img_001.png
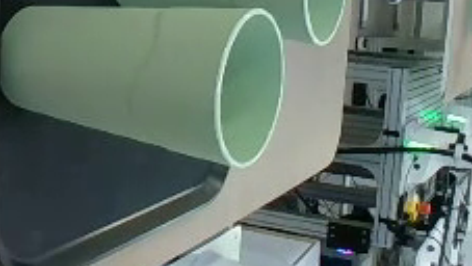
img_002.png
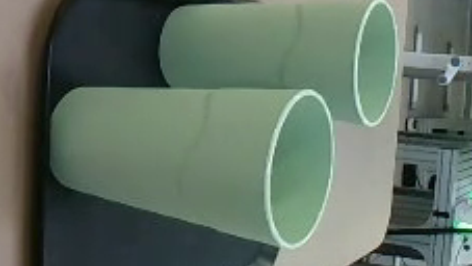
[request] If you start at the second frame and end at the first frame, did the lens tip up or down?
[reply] down
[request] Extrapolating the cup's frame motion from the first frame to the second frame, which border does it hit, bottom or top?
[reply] bottom
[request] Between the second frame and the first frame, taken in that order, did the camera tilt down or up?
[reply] down
